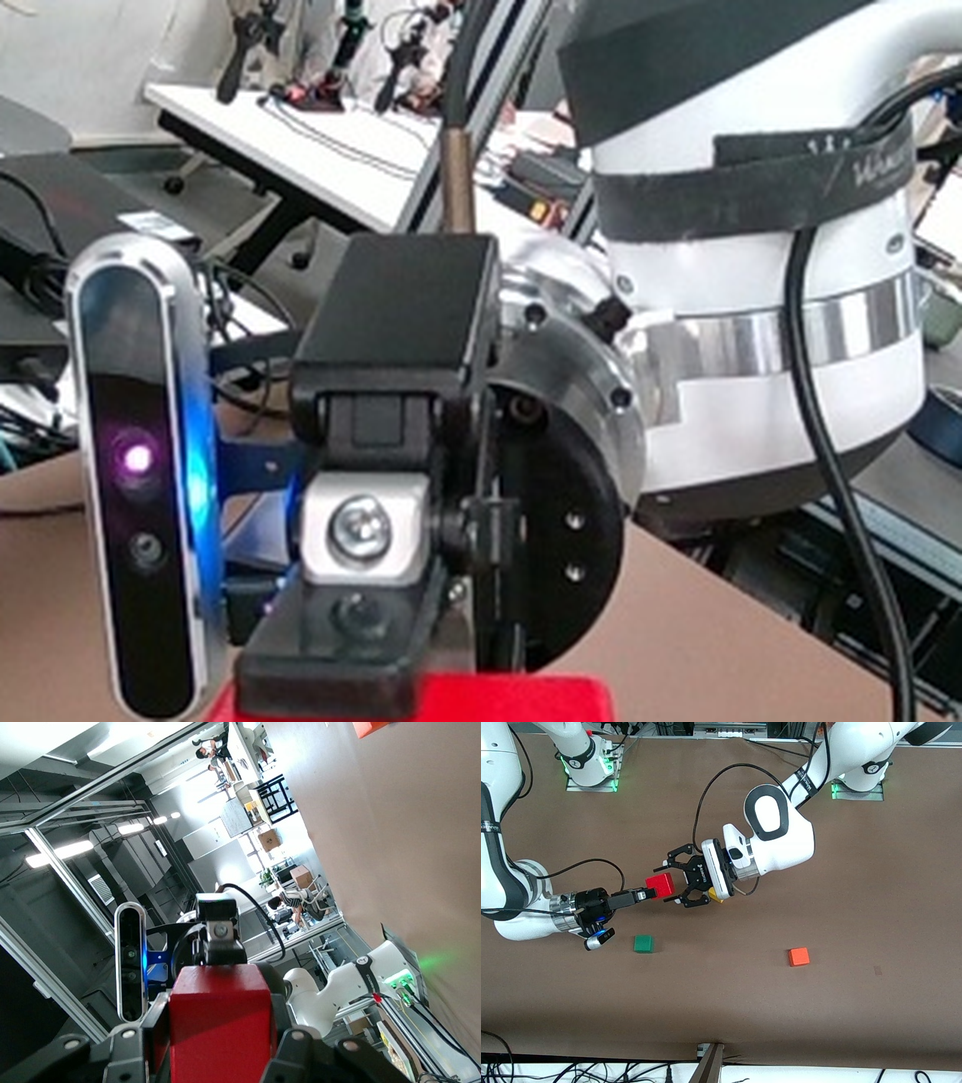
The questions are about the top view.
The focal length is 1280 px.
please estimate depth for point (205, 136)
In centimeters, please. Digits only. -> 223.3
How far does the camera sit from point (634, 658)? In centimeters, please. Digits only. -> 103.7
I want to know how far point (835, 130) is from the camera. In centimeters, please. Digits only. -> 36.5
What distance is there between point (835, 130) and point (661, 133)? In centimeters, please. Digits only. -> 4.9
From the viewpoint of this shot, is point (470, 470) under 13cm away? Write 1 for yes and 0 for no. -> 0
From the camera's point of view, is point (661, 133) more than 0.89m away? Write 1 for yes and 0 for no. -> 0
